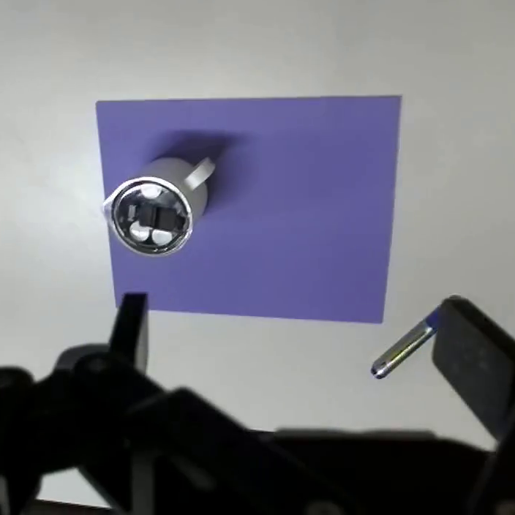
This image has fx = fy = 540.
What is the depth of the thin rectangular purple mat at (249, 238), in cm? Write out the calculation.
Physical size ≈ 25.7 cm
Edge pixels: (248, 98), (251, 315)
Size in the image = sqrt((251 - 248)^2 + (315 - 98)^2) = 217 px
Depth = focal length * physical size / size in the image = 540 * 25.7 / 217 = 64.0 cm
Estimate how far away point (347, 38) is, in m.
0.534
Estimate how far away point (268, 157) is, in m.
0.590
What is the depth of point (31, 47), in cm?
59.2
